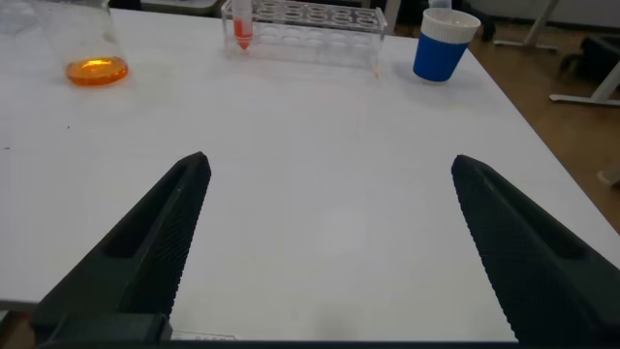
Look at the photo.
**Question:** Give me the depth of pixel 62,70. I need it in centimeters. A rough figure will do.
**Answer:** ~43 cm

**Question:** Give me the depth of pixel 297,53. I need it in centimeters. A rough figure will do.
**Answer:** ~51 cm

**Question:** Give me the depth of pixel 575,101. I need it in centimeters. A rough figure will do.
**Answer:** ~200 cm

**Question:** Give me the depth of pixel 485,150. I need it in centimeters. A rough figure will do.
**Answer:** ~38 cm

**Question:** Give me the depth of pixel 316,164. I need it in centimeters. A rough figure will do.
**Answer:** ~34 cm

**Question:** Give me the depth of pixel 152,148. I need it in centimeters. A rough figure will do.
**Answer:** ~33 cm

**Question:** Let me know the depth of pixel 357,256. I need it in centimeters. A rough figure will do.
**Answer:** ~26 cm

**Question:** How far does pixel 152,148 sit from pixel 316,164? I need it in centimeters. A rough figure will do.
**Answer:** ~17 cm

